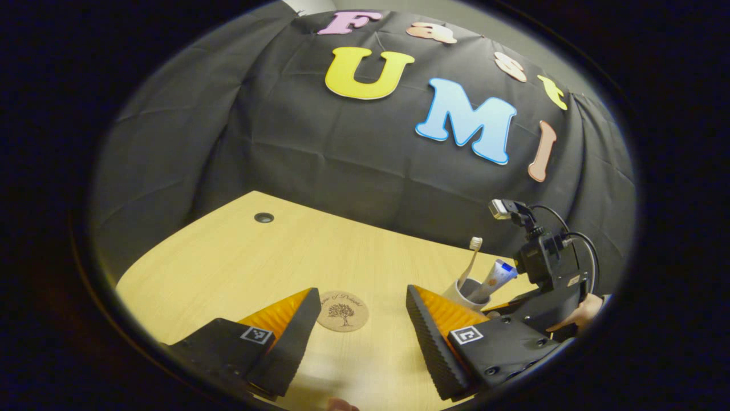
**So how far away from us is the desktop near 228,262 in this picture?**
The depth of the desktop near 228,262 is 29.0 centimeters.

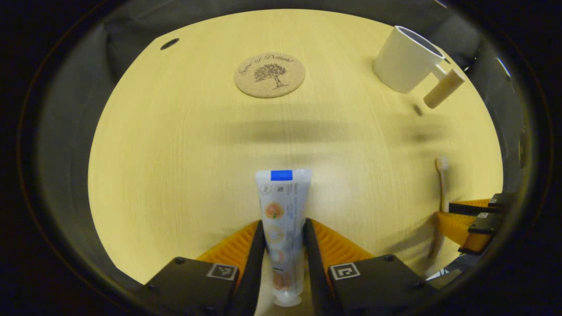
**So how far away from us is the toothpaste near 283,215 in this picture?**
The depth of the toothpaste near 283,215 is 12.1 centimeters.

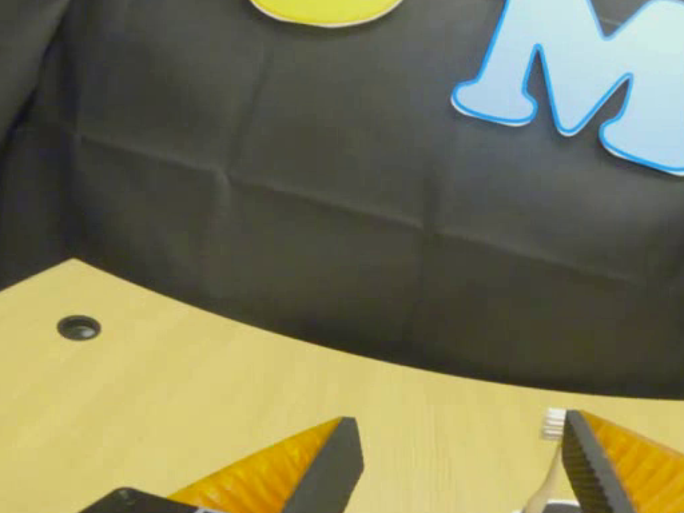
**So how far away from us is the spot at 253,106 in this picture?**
The depth of the spot at 253,106 is 70.6 centimeters.

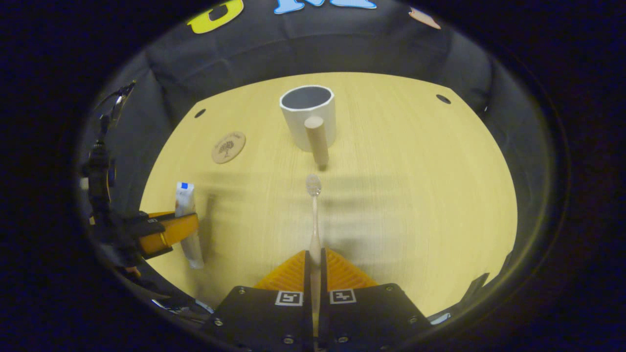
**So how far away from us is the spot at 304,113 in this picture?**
The depth of the spot at 304,113 is 18.5 centimeters.

